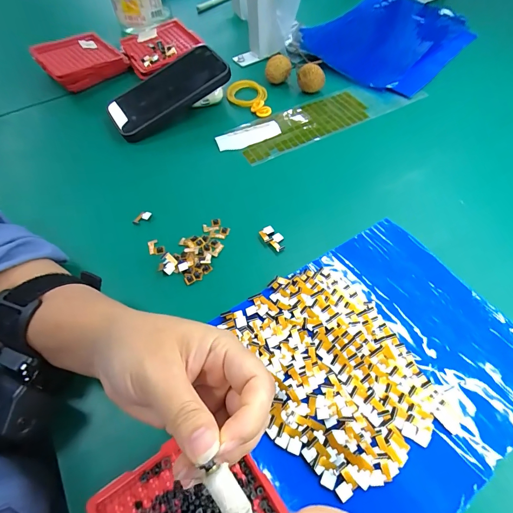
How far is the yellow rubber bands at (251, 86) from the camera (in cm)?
46.1
